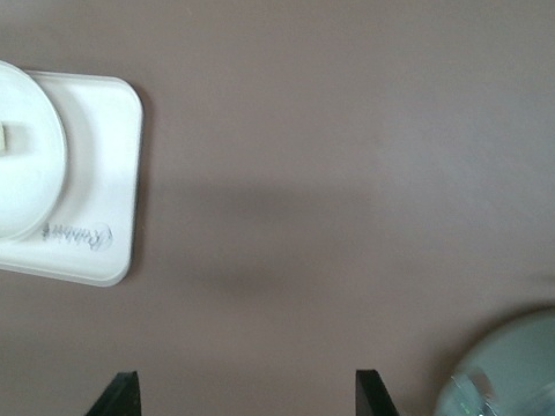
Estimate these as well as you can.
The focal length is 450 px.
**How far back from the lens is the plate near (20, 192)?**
50.7 centimetres

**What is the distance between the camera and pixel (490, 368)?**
36.2 centimetres

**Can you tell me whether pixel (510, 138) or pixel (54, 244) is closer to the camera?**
pixel (510, 138)

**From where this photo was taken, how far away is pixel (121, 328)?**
49.6 centimetres

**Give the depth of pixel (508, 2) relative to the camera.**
40.4 centimetres

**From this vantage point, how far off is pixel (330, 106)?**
43.9 centimetres

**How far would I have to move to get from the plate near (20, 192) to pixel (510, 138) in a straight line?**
51.8 centimetres

